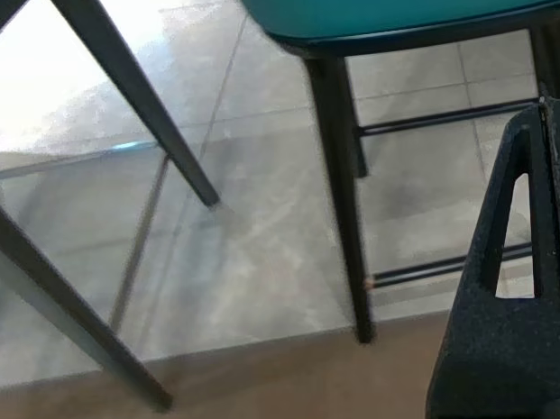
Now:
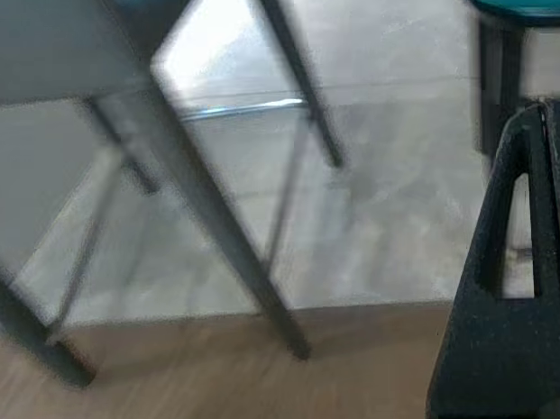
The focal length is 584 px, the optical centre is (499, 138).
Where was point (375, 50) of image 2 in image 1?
[256, 80]
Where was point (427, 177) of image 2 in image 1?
[304, 207]
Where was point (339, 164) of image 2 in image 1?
[211, 202]
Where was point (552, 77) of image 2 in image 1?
[436, 95]
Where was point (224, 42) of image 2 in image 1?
[92, 84]
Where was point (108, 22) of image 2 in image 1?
out of view
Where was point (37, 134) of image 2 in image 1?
out of view
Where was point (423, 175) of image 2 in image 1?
[300, 205]
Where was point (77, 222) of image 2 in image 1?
out of view
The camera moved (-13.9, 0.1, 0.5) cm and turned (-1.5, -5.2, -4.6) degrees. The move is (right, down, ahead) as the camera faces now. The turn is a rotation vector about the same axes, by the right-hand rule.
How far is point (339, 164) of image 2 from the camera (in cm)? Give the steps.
In image 1: (211, 202)
Lens distortion: small
Corrected for the turn = (211, 202) rotated by (1.5, 5.2, 4.6) degrees = (271, 164)
Shift in x = 271 − 339 = -68 px
Pixels from centre = 271 − 499 = -228 px
Depth = (focal length × move right − pixels from centre × move ahead) ÷ shift = (584 × (-13.9) − (-228) × 0.5) ÷ (-68) = (-8117.6 − (-114)) ÷ (-68) = -8003.6 ÷ (-68) = 117.7 cm
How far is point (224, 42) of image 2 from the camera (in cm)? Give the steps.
In image 1: (92, 84)
Lens distortion: small
Corrected for the turn = (92, 84) rotated by (1.5, 5.2, 4.6) degrees = (171, 43)
Shift in x = 171 − 224 = -53 px
Pixels from centre = 171 − 499 = -328 px
Depth = (focal length × move right − pixels from centre × move ahead) ÷ shift = (584 × (-13.9) − (-328) × 0.5) ÷ (-53) = (-8117.6 − (-164)) ÷ (-53) = -7953.6 ÷ (-53) = 150.1 cm
